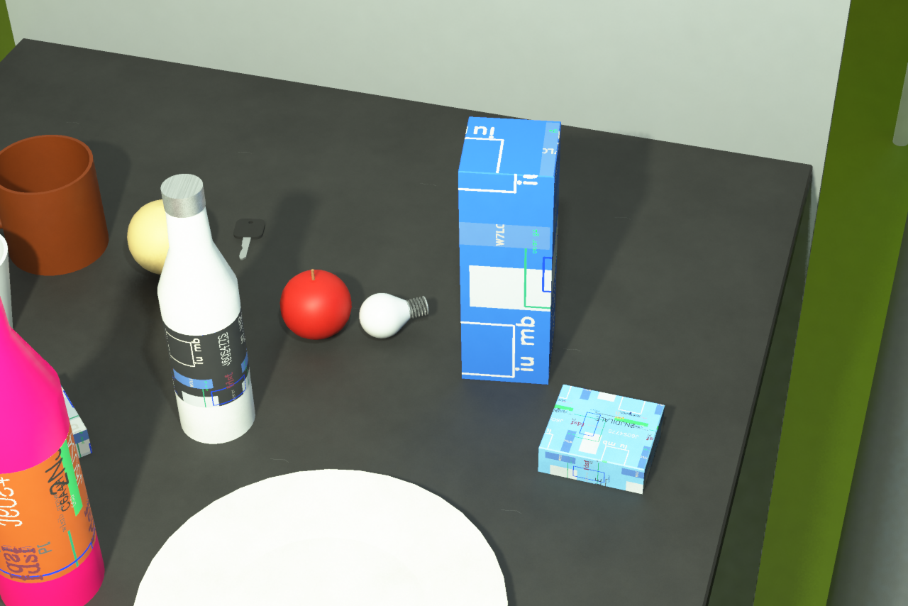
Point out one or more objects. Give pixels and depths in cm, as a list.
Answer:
- box (601, 438): 124.2 cm
- bulb (389, 313): 135.1 cm

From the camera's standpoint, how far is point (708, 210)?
59.16 inches

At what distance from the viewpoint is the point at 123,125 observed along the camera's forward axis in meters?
1.624

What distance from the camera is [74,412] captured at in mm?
1273

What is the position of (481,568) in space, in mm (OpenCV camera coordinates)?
(20, 190, 1162)

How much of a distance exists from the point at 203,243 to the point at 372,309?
0.703 feet

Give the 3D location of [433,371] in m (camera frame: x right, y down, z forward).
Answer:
(-0.017, 0.057, 1.343)

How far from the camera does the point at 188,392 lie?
4.105ft

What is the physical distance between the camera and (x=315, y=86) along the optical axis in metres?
1.673

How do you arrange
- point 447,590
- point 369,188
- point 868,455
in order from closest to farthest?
point 447,590 → point 868,455 → point 369,188

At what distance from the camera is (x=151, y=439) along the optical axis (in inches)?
50.73

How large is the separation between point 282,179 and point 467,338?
1.101 feet

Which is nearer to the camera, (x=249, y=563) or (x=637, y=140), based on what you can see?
(x=249, y=563)

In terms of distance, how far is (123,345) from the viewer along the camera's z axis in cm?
137.4

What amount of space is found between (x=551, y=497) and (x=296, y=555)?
0.199 m

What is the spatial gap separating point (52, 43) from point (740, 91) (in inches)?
29.13

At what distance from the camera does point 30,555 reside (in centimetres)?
110.9

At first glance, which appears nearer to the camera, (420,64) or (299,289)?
(299,289)
